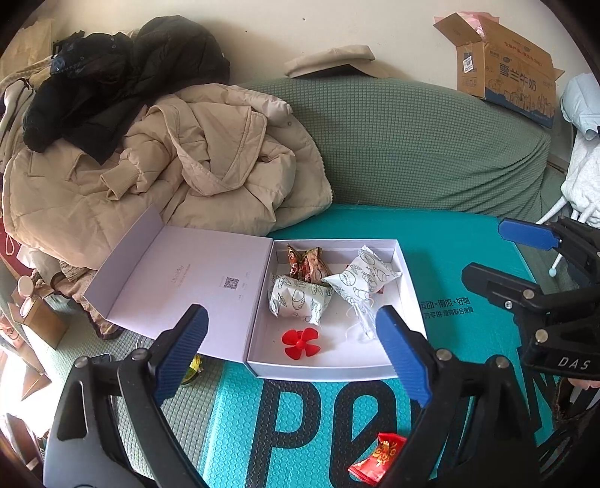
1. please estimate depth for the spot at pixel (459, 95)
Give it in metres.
0.356
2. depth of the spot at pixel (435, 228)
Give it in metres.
0.471
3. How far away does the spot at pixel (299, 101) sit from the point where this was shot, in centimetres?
46.9
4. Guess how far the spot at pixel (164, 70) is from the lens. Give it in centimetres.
38.8
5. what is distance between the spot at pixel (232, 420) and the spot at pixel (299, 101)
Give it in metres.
0.616
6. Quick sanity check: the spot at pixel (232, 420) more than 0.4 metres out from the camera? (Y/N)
N.
